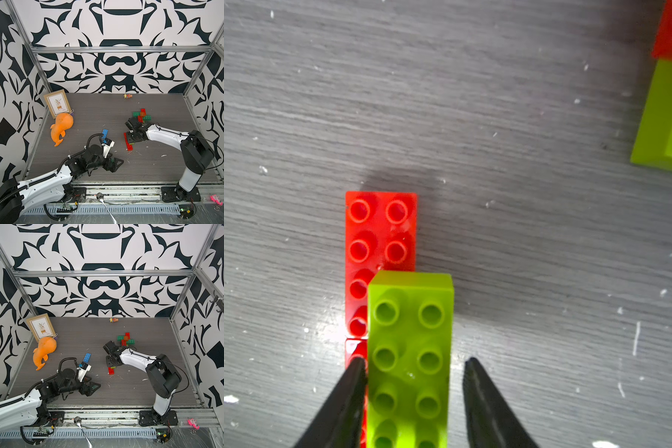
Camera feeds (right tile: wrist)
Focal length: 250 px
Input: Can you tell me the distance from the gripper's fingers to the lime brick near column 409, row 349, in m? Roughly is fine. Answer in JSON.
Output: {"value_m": 0.02}
